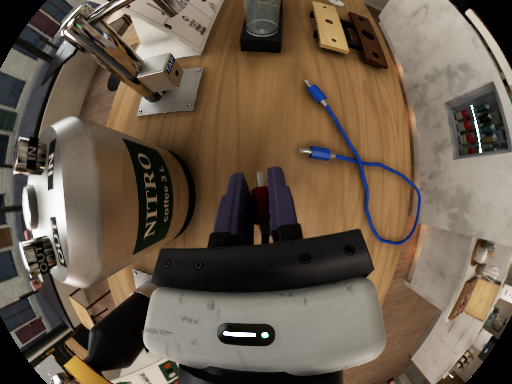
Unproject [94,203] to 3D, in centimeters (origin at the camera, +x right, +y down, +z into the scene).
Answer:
(-9.5, 0.7, 6.9)

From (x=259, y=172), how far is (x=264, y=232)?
0.049 m

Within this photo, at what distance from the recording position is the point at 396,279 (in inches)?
40.31

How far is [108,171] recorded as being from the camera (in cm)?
8.2

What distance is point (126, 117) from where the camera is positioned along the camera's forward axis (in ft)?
0.795

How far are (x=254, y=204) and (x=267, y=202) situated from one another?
1.1cm

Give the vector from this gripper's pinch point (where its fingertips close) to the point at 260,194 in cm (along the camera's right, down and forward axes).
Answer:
(0.0, 0.4, 0.0)

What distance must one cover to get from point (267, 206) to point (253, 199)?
1.3cm

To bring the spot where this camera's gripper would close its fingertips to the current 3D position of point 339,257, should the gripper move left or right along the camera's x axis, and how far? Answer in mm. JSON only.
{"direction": "right", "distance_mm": 28}

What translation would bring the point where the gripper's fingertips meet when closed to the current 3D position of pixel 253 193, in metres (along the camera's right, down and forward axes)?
(-0.005, 0.003, 0.004)

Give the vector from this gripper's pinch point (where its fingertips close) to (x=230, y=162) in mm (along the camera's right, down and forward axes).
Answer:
(-39, -40, 108)

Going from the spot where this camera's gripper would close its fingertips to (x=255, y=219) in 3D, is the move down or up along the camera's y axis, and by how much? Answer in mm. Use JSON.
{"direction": "down", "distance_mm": 23}

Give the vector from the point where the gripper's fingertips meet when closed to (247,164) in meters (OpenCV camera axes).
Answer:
(-0.015, -0.036, 0.107)

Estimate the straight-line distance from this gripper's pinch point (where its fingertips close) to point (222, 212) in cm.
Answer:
4.6

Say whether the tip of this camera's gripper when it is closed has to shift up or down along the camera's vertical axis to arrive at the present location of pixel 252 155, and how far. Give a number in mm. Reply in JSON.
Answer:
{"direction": "up", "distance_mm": 49}

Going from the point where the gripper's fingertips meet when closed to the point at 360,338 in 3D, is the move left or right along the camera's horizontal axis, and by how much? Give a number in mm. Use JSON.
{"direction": "right", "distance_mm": 29}

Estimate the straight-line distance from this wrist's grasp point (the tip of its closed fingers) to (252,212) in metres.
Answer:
0.019

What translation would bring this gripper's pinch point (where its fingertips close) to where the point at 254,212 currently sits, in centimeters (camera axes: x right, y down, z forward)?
(-0.4, 1.8, -0.1)

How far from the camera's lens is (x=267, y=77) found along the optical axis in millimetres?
234

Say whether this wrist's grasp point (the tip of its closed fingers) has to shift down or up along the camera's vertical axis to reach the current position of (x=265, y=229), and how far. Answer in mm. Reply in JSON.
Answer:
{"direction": "down", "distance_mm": 30}
